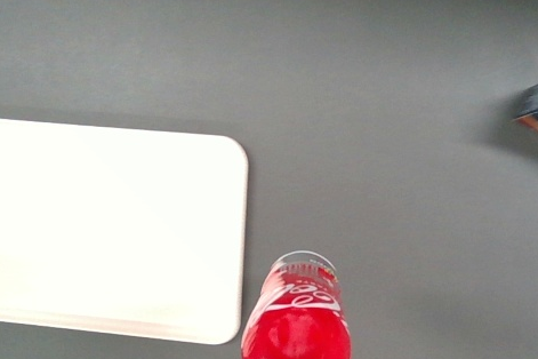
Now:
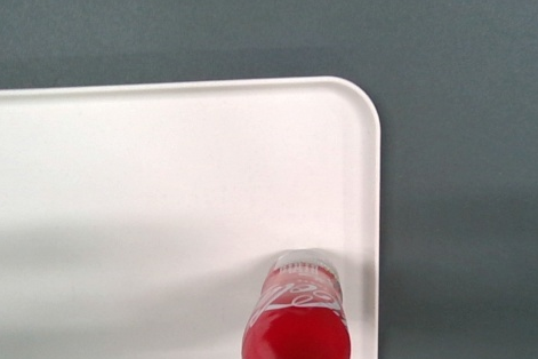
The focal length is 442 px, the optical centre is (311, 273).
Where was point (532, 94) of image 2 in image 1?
[332, 161]
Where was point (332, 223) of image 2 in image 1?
[219, 219]
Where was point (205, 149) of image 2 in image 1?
[154, 169]
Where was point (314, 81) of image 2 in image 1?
[214, 141]
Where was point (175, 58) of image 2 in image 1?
[145, 122]
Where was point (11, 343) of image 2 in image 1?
[29, 267]
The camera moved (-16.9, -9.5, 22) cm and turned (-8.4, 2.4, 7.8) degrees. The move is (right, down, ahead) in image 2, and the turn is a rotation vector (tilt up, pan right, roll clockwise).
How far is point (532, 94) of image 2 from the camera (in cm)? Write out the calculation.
Same point in image 1: (332, 161)
Lens distortion: small
Corrected for the turn = (332, 161) rotated by (8.4, -2.4, -7.8) degrees = (293, 88)
Parallax in x = 293 - 532 = -239 px
Pixels from centre = 293 - 311 = -18 px
Depth = (focal length × move right - pixels from centre × move ahead) / parallax = (442 × (-16.9) - (-18) × 22) / (-239) = (-7469.8 - (-396)) / (-239) = -7073.8 / (-239) = 29.6 cm
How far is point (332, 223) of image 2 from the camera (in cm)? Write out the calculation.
Same point in image 1: (219, 219)
Lens distortion: small
Corrected for the turn = (219, 219) rotated by (8.4, -2.4, -7.8) degrees = (185, 166)
Parallax in x = 185 - 332 = -147 px
Pixels from centre = 185 - 311 = -126 px
Depth = (focal length × move right - pixels from centre × move ahead) / parallax = (442 × (-16.9) - (-126) × 22) / (-147) = (-7469.8 - (-2772)) / (-147) = -4697.8 / (-147) = 32.0 cm
